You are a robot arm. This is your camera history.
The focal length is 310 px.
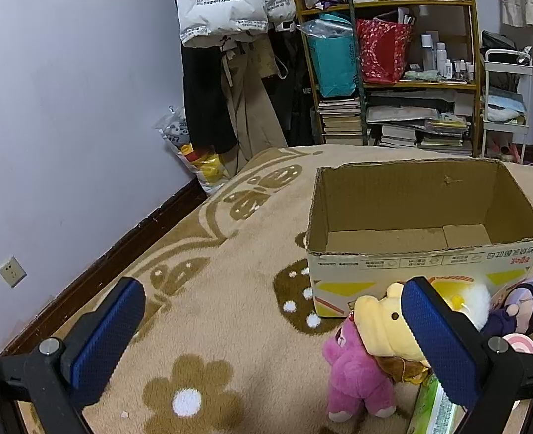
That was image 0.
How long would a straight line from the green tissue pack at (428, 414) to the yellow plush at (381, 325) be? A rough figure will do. 9 cm
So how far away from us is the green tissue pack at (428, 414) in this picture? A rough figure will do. 18 cm
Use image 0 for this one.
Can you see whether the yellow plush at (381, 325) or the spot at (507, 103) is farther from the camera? the spot at (507, 103)
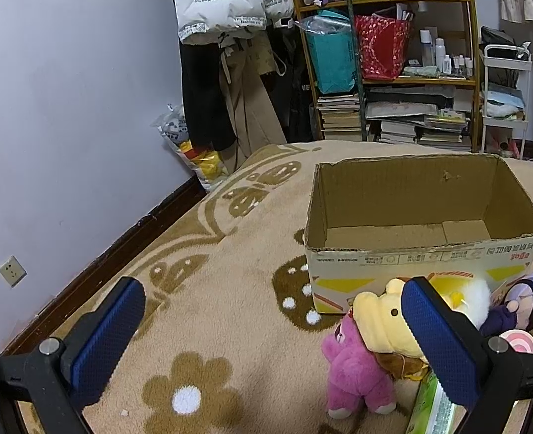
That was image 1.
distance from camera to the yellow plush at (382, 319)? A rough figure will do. 23 cm
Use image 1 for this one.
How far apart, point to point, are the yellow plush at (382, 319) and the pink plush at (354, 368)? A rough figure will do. 5 cm
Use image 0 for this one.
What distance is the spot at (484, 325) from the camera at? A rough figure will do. 22 cm
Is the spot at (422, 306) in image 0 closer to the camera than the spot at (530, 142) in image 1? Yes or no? yes
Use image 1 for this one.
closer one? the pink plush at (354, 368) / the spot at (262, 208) the pink plush at (354, 368)
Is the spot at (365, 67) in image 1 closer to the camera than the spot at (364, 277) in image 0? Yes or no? no
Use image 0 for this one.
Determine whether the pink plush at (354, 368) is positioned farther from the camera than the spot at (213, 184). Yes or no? no
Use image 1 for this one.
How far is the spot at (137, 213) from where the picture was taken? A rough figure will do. 126 cm
